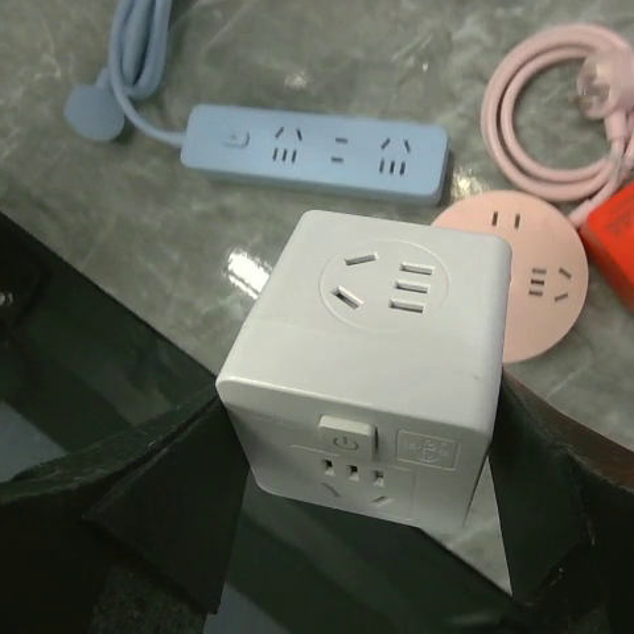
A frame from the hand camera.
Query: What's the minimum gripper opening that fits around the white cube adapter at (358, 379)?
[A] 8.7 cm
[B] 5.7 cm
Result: B
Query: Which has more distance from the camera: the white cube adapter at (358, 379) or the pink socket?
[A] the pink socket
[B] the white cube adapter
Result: A
